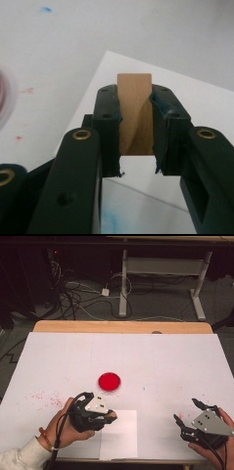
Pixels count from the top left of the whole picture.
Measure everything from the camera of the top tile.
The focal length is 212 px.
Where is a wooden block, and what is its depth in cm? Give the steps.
Pixel: (136, 114)
Edges: (134, 73), (136, 153)
Size in pixels = √((136 - 134)² + (153 - 73)²) = 80 px
Real size ≈ 3.8 cm
Depth = focal length · real size / size in pixels = 212 · 3.8 / 80 = 10.1 cm
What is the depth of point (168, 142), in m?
0.08
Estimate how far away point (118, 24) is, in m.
0.21
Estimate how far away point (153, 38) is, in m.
0.20
